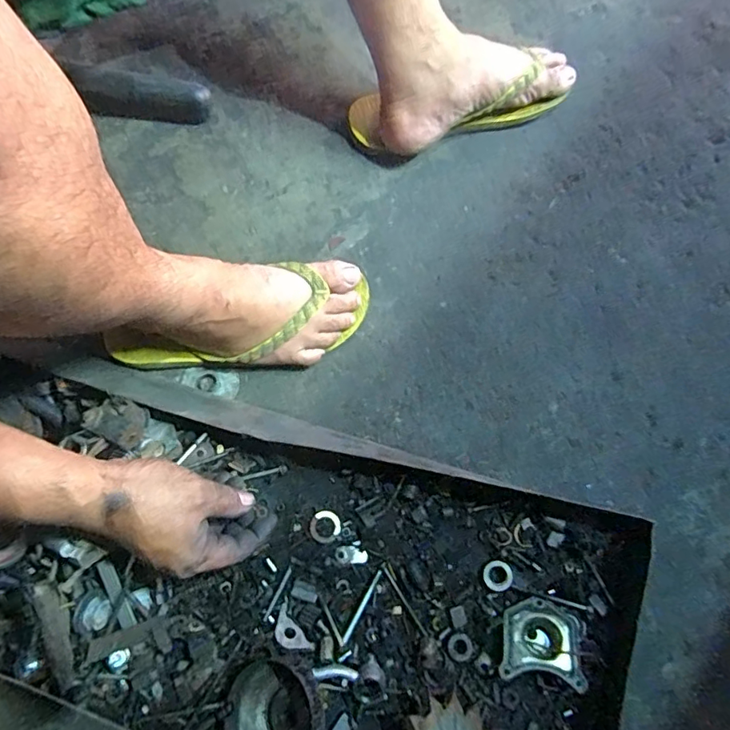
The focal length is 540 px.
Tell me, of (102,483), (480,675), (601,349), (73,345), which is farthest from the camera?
(601,349)

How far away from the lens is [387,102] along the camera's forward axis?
60.5 cm

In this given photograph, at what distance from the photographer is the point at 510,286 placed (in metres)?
0.626

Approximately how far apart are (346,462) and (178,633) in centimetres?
21.3

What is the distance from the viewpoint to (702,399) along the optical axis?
1.928ft

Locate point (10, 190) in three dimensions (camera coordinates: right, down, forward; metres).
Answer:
(-0.136, -0.067, 0.205)

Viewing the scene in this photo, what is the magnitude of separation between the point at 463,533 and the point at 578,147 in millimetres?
500

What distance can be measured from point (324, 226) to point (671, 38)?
0.553 m

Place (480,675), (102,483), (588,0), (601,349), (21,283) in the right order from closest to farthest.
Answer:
(21,283), (102,483), (480,675), (601,349), (588,0)

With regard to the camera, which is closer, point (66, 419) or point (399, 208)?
point (66, 419)

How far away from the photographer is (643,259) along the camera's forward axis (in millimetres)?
642

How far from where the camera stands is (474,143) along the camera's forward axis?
2.232 feet

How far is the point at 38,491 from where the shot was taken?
0.355m

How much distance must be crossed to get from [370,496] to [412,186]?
37.5cm

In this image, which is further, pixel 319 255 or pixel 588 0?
pixel 588 0

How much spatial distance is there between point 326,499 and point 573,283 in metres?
0.378

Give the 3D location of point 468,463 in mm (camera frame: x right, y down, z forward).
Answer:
(109, 104, 566)

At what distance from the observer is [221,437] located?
544mm

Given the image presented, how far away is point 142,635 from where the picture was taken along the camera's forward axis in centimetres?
46.9

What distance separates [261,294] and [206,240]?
15.8 centimetres

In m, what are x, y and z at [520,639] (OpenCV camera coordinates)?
(0.141, 0.248, 0.484)

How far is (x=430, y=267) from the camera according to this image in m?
0.628

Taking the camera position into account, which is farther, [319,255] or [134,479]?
[319,255]
